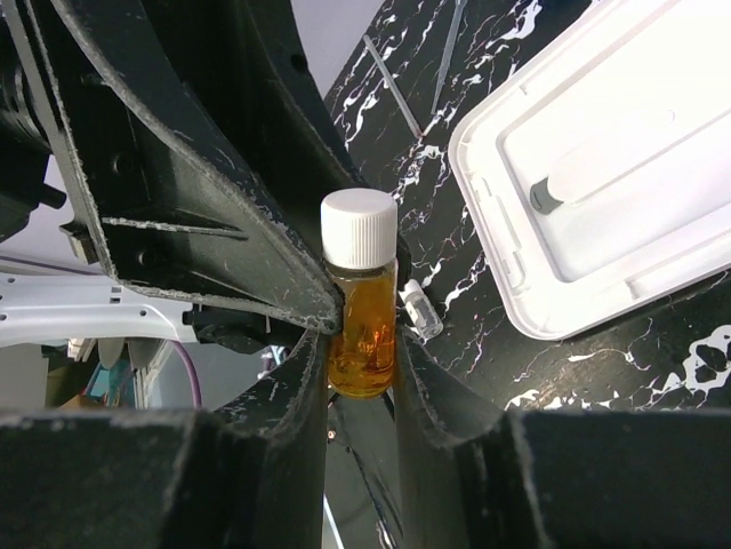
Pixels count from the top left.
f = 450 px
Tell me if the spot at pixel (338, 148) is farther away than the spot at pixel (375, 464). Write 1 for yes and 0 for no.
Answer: 0
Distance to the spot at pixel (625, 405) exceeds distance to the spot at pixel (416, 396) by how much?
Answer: 7.7 inches.
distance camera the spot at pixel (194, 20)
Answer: 5.3 inches.
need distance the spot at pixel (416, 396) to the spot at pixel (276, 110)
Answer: 4.0 inches.
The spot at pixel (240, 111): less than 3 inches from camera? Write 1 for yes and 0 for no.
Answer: 0
